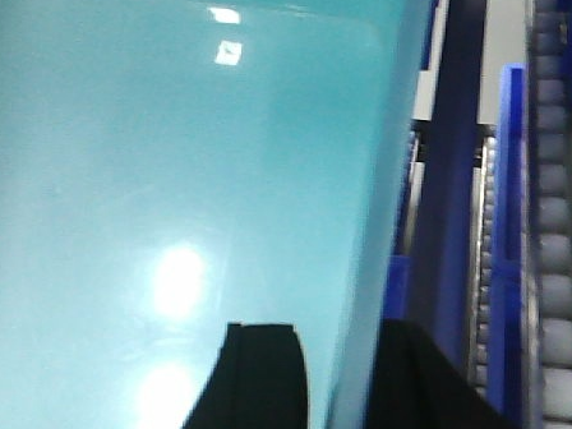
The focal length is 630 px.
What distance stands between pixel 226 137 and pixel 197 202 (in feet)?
0.080

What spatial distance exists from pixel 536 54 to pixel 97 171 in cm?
50.3

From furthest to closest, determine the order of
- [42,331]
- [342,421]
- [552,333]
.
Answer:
[552,333] → [42,331] → [342,421]

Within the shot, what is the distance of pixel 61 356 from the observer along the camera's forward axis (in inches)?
8.08

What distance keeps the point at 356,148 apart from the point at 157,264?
0.078 meters

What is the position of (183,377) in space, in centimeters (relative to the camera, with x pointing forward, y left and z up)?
(20.9, 3.3, -5.3)

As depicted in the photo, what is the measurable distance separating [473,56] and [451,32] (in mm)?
34

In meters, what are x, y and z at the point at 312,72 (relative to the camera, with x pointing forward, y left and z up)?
(0.226, -0.009, 0.051)

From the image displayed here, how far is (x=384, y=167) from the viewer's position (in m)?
0.111

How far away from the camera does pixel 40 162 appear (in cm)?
21.2

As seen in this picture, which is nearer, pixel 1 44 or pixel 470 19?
pixel 1 44

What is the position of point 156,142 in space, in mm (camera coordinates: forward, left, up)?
(212, 43, 24)

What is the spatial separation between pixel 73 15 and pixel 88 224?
0.076 metres

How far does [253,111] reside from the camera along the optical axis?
216mm

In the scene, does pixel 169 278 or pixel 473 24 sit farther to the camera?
pixel 473 24

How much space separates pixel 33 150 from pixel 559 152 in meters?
0.430

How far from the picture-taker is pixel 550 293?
434mm

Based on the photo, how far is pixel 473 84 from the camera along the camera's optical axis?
520 millimetres

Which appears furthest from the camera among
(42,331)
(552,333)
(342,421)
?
(552,333)

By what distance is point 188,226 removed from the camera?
0.683 ft

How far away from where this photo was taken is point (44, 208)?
0.210 metres

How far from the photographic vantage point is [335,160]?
0.218 m

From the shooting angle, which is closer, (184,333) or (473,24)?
(184,333)
